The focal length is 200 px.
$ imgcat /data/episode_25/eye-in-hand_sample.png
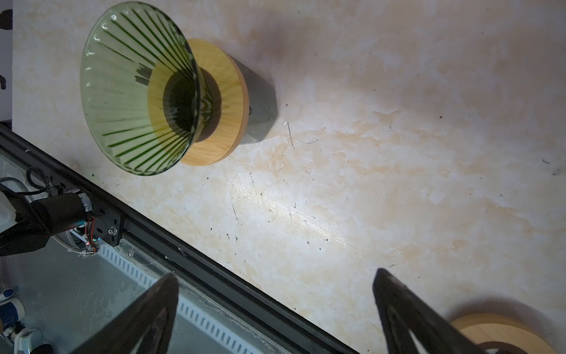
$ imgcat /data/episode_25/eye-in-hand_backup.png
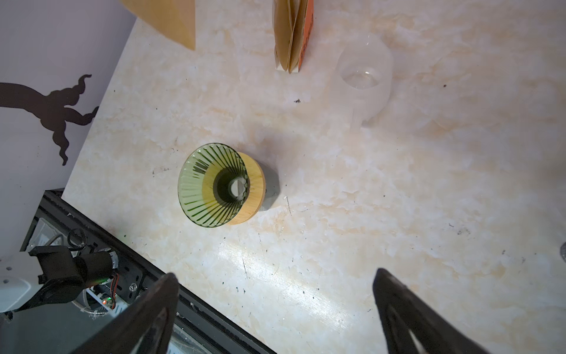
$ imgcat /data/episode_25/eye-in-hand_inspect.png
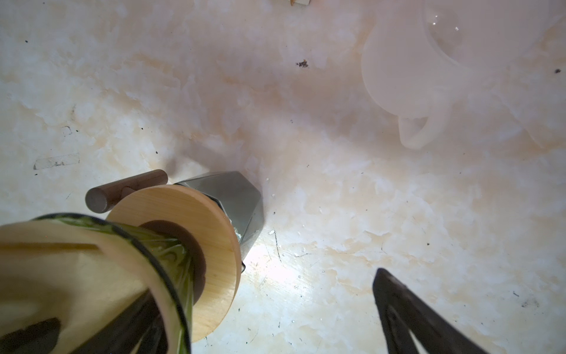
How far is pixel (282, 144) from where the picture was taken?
22.5cm
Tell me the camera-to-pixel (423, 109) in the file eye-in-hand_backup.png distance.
33.6cm
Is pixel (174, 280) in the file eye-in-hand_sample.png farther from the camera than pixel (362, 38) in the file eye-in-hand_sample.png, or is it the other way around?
pixel (362, 38) in the file eye-in-hand_sample.png
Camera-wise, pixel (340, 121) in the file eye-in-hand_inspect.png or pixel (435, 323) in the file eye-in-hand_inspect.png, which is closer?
pixel (435, 323) in the file eye-in-hand_inspect.png
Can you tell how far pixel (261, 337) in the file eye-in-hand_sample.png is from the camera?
31.5cm
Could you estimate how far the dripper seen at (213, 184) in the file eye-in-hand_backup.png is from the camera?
29.1cm
